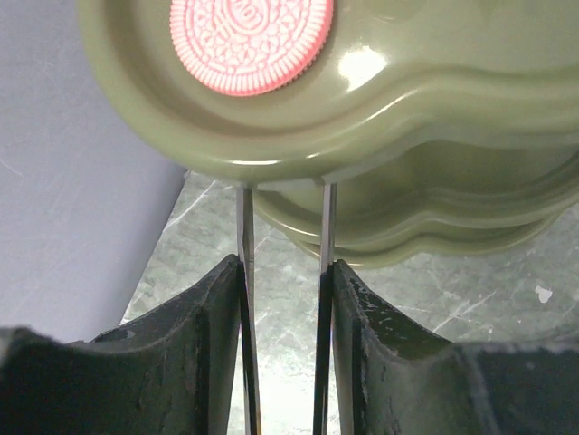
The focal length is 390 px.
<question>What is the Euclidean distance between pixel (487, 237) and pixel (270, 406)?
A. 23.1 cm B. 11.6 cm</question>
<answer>A</answer>
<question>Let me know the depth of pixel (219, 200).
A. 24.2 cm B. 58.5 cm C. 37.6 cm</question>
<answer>C</answer>
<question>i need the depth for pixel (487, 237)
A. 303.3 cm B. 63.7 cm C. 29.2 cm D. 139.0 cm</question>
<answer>C</answer>
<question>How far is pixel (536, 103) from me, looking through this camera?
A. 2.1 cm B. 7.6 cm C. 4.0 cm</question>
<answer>B</answer>
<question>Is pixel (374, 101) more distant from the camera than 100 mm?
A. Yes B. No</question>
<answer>B</answer>
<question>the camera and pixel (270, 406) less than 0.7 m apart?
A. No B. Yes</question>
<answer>B</answer>
